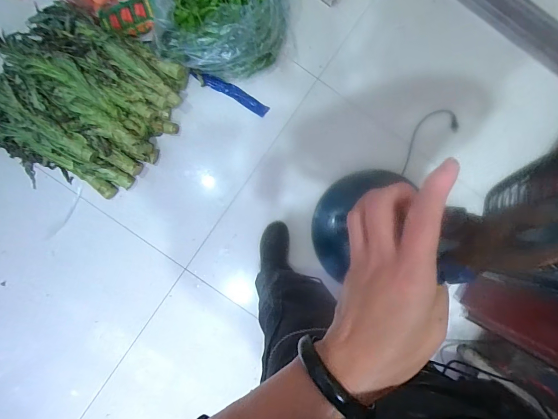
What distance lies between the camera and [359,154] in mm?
1307

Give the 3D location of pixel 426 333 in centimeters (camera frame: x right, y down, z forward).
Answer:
(9.9, 8.3, 23.0)

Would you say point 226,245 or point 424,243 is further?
point 226,245

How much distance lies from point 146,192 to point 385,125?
0.941 metres

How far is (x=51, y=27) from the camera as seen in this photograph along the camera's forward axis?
102.0 centimetres

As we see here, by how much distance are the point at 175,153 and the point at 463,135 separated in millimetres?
1099

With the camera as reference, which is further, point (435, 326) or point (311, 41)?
point (311, 41)

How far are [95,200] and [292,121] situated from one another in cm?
80.6

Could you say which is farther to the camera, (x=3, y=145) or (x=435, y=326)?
(x=3, y=145)

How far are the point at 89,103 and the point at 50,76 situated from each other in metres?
0.141

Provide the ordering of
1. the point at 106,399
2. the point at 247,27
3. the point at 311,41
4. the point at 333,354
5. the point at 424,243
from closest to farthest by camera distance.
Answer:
the point at 424,243 < the point at 333,354 < the point at 247,27 < the point at 311,41 < the point at 106,399

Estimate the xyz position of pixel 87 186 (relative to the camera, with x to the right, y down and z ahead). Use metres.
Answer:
(-0.743, -0.090, 1.298)

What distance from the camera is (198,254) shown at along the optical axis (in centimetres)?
132.2

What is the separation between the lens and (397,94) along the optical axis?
4.148ft

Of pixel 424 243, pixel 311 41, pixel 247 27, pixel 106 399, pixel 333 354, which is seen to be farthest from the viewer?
pixel 106 399

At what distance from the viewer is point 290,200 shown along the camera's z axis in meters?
1.310

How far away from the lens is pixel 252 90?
126.0cm

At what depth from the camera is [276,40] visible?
1188mm

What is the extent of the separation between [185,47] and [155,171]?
0.460 metres

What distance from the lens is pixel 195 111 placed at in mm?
1261

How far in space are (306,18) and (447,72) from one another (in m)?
0.550

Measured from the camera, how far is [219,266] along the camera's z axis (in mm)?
1325

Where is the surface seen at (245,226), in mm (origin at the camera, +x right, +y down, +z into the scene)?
(-130, 66, 1310)
